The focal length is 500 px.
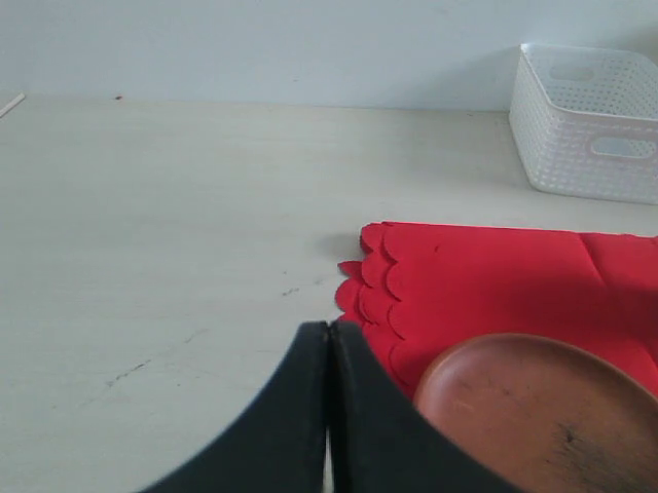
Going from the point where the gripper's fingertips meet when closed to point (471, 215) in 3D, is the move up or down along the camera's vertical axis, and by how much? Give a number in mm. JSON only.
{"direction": "up", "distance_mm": 40}

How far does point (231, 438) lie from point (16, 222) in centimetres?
43.4

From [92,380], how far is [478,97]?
52.8cm

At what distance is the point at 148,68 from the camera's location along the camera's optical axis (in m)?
0.614

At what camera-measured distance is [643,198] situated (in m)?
0.453

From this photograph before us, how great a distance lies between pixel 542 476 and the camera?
261 mm

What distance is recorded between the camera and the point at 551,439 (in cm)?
27.7

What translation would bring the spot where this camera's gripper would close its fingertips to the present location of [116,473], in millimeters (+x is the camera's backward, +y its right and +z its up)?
(-141, -109, -96)

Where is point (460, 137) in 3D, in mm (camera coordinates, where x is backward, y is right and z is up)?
(-587, 154, 100)

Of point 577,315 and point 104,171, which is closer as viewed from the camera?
point 577,315

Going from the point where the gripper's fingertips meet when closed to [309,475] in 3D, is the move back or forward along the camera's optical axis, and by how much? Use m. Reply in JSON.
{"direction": "back", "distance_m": 0.058}

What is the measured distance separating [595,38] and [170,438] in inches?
23.69

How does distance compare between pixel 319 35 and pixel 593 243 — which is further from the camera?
pixel 319 35

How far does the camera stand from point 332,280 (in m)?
0.381

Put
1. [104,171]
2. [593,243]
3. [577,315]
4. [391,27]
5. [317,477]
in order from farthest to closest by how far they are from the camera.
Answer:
[391,27] → [104,171] → [593,243] → [577,315] → [317,477]

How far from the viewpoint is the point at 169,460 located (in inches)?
10.49

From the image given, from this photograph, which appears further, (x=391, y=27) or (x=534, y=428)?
(x=391, y=27)

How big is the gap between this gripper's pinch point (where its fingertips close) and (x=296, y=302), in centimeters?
24.5

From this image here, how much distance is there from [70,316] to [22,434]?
86mm

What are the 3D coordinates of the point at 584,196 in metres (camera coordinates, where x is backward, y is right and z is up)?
(-0.473, 0.238, 0.025)

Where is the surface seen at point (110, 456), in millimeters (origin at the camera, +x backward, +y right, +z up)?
(-268, -113, -122)

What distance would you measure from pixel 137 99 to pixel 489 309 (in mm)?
499

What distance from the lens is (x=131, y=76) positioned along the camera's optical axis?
621 mm

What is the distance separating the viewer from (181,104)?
62.9 cm

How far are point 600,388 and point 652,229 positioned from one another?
0.223 metres

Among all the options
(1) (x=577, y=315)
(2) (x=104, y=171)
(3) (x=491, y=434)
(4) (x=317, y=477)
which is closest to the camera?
(4) (x=317, y=477)

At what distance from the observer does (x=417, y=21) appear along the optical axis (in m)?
0.579
